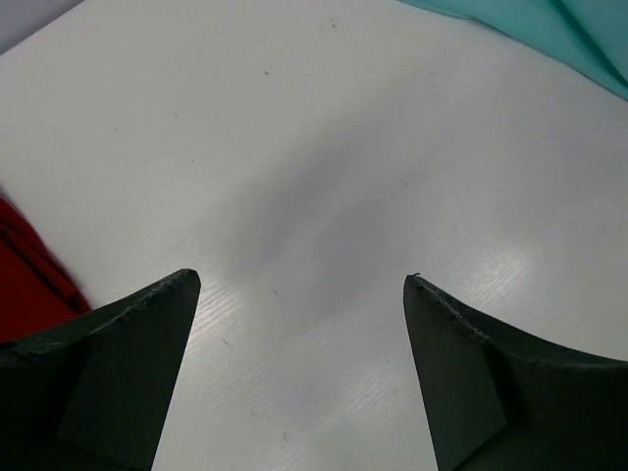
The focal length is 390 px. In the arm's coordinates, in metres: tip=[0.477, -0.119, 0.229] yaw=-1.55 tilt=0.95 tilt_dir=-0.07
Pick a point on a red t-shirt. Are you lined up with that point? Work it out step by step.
Red t-shirt: at (25, 289)
Where the gripper would land if it went straight down: (279, 270)
Error right in the image ≈ -0.203 m
Error up in the image ≈ -0.015 m
Image right, in the arm's axes = (cos(yaw), sin(yaw)) = (cos(-1.55), sin(-1.55)) = (0.021, -1.000)
Image up, in the arm's axes = (-sin(yaw), cos(yaw)) = (1.000, 0.021)
Move = error right · image right + error up · image up = -0.203 · (0.021, -1.000) + (-0.015) · (1.000, 0.021) = (-0.019, 0.203) m
Goal = tip + move = (0.477, -0.119) + (-0.019, 0.203) = (0.458, 0.084) m
Distance to move = √((-0.019)² + 0.203²) = 0.204 m
Lined up (within 0.02 m)? 0.204 ≥ 0.02, so no
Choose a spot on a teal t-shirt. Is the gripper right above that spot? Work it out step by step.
Teal t-shirt: at (549, 25)
Where the gripper would land if it went straight down: (279, 270)
Error right in the image ≈ 0.271 m
Error up in the image ≈ 0.250 m
Image right, in the arm's axes = (cos(yaw), sin(yaw)) = (cos(-1.55), sin(-1.55)) = (0.021, -1.000)
Image up, in the arm's axes = (-sin(yaw), cos(yaw)) = (1.000, 0.021)
Move = error right · image right + error up · image up = 0.271 · (0.021, -1.000) + 0.250 · (1.000, 0.021) = (0.256, -0.266) m
Goal = tip + move = (0.477, -0.119) + (0.256, -0.266) = (0.733, -0.385) m
Distance to move = √(0.256² + (-0.266)²) = 0.369 m
Lined up (within 0.02 m)? 0.369 ≥ 0.02, so no
